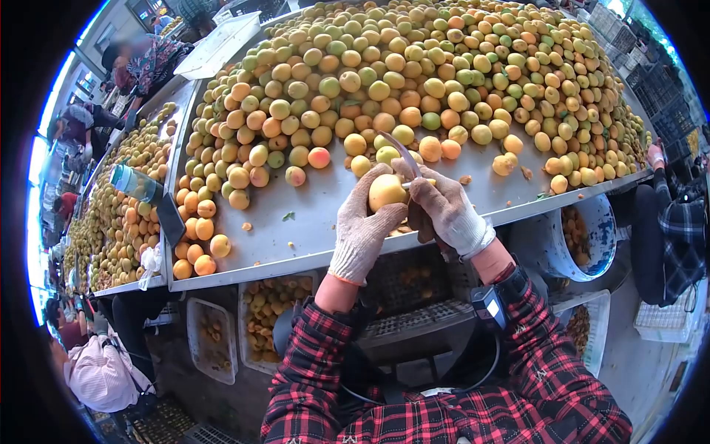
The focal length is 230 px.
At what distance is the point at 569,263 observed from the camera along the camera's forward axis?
442 mm

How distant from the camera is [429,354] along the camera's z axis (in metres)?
0.721

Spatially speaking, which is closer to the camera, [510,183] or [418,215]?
[418,215]

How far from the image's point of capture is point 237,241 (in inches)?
18.46

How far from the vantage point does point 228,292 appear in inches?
32.38

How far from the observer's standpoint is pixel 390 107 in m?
0.462

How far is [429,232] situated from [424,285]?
1.744 ft

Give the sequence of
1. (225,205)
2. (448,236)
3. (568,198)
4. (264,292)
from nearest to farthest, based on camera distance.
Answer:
1. (448,236)
2. (568,198)
3. (225,205)
4. (264,292)

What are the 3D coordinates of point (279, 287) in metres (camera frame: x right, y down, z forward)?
(-0.357, 0.227, 0.775)

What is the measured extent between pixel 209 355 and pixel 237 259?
880 mm

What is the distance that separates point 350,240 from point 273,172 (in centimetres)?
33.8

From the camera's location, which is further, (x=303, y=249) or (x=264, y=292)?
(x=264, y=292)

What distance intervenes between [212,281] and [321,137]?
1.304 ft

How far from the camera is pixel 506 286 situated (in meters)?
0.255

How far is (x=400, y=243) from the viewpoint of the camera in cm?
38.5

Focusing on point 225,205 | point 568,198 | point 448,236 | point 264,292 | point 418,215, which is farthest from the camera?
point 264,292

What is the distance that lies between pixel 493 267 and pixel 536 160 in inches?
15.77

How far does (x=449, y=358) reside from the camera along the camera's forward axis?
0.689m

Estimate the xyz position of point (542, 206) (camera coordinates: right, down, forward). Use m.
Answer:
(0.330, -0.040, 0.361)

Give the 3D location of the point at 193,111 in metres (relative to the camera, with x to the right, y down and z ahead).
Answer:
(-0.660, -0.418, 0.543)

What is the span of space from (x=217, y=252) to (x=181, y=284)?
15.1 cm

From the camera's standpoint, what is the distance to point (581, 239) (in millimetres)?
564

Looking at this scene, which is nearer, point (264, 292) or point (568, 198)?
point (568, 198)
